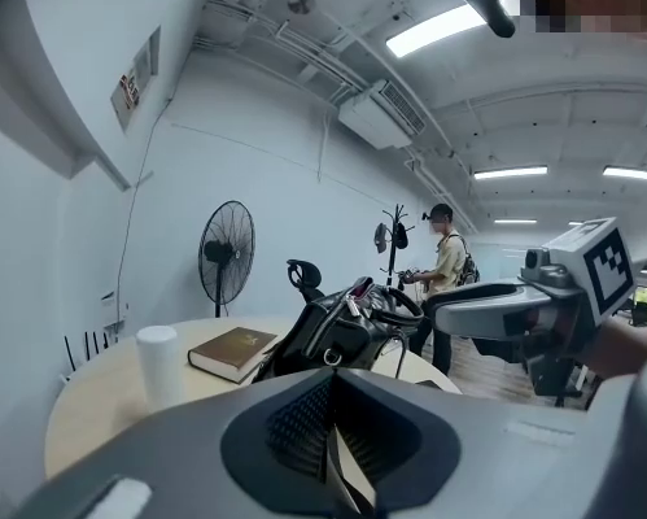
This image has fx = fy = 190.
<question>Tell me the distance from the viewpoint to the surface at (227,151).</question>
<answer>1.62 m</answer>
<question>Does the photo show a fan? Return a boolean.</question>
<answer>true</answer>
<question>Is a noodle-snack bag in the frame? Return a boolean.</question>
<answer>false</answer>
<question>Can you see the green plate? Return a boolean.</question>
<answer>false</answer>
